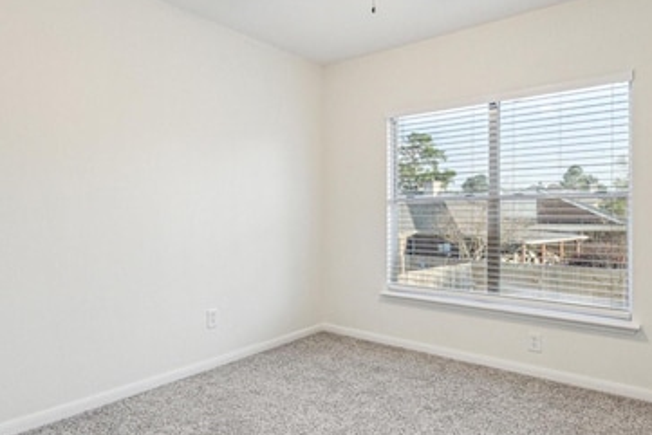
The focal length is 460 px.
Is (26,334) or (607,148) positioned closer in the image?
(26,334)

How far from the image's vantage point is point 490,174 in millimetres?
3670

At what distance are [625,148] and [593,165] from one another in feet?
0.65

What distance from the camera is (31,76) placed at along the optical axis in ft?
7.78

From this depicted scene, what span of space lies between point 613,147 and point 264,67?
8.50 ft

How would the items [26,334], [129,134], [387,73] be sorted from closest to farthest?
[26,334] < [129,134] < [387,73]

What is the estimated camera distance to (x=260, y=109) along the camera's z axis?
383 centimetres

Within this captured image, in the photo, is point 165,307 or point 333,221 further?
point 333,221

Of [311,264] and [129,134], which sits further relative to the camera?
[311,264]

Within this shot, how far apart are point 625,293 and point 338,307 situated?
2227mm

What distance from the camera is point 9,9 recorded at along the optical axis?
228 centimetres

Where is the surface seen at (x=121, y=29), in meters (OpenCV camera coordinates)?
(-1.28, -1.17, 2.79)

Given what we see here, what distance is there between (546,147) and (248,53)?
7.68 ft

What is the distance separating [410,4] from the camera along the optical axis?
3.21 m

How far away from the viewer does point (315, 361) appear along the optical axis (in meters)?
3.58

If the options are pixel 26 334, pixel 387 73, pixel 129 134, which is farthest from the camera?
pixel 387 73

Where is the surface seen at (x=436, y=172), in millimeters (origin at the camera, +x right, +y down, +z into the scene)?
(885, -372, 3934)

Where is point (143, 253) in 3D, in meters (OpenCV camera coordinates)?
(-1.21, 0.24, 2.94)

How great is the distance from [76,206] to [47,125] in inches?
18.7

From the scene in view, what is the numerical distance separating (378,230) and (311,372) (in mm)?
1424

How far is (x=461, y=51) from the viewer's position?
3.71 metres

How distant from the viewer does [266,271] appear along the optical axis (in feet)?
12.7

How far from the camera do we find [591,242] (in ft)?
10.7
